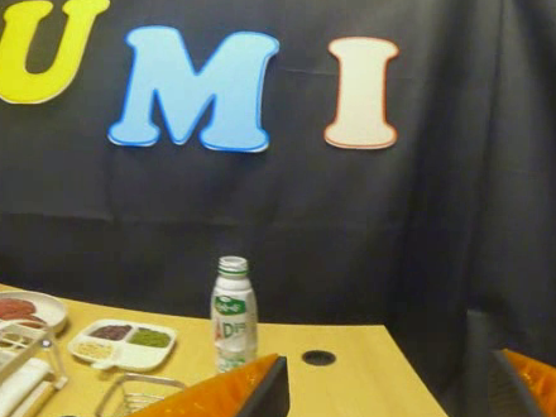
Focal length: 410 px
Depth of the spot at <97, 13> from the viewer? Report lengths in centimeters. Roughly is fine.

Somewhere near 87 cm.

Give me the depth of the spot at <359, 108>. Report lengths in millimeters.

Estimated at 922 mm.

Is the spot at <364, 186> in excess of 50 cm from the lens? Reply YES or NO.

YES

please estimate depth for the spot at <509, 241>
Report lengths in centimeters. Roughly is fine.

The camera is 77 cm from the spot at <509, 241>.

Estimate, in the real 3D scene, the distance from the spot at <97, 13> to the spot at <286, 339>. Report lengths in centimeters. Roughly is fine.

Straight line: 95 cm.

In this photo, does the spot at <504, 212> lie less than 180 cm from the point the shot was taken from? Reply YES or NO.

YES

